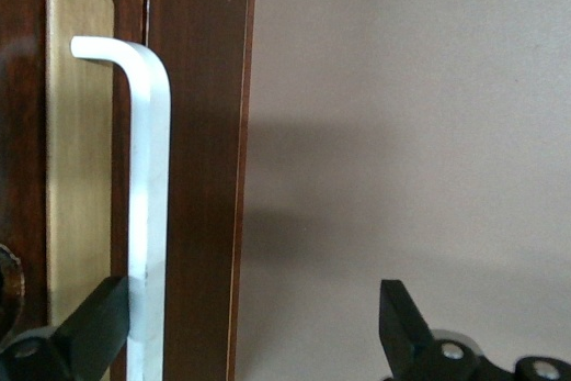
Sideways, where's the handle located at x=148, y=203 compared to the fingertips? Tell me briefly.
Looks like 0.033m left.
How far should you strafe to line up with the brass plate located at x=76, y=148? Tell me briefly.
Looks like 0.062m left.
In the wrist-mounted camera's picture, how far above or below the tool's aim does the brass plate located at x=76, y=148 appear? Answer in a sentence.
Moving 0.061m up aligns it.
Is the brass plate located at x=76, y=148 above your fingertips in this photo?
Yes.
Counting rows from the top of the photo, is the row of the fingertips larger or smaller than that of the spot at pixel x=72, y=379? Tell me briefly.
The row number is smaller for the fingertips.
